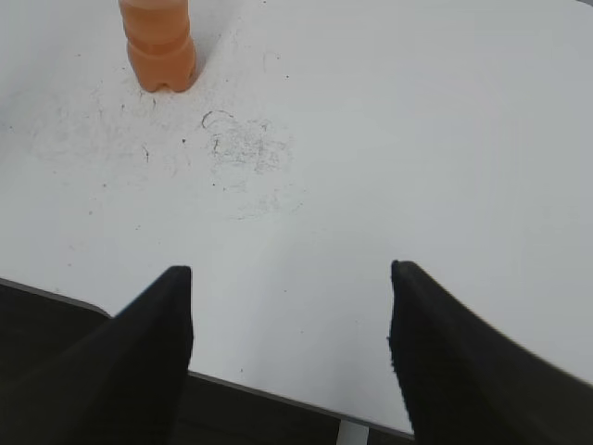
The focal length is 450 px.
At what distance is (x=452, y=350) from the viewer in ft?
0.259

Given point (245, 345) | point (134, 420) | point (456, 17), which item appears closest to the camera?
point (134, 420)

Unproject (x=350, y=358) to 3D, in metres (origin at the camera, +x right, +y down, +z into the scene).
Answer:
(0.036, 0.107, 0.320)

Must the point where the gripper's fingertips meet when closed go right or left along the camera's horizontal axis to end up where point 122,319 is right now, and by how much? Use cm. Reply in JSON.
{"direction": "left", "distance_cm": 3.3}

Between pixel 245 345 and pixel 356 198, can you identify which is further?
pixel 356 198

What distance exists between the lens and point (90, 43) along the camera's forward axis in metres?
0.460

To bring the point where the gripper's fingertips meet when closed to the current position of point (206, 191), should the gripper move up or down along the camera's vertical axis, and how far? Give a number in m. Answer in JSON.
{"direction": "up", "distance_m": 0.037}

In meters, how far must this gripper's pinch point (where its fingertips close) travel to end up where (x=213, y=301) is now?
0.223

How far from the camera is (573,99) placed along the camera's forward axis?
485 millimetres

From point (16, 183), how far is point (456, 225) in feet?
1.187

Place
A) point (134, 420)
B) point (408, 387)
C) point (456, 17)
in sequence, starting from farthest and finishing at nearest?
point (456, 17) → point (408, 387) → point (134, 420)

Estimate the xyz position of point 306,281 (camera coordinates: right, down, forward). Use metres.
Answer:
(0.006, 0.058, 0.347)

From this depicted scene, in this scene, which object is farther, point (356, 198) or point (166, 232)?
point (356, 198)

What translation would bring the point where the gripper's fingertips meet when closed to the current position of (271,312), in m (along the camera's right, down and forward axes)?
(-0.018, 0.053, 0.210)

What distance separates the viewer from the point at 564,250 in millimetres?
385

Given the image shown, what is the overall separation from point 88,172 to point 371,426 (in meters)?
0.291

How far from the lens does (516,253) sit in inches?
14.92

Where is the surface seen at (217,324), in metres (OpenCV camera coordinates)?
(-0.058, 0.084, 0.323)

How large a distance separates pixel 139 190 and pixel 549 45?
0.480 m

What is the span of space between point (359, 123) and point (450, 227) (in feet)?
0.434

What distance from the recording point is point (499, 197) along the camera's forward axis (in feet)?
1.340

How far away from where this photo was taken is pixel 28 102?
0.412 metres

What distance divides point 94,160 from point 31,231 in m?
0.075

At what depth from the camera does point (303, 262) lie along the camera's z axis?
355mm

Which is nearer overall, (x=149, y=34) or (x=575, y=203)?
(x=149, y=34)

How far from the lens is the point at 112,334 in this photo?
0.278 feet

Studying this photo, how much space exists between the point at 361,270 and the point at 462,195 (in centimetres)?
12.4
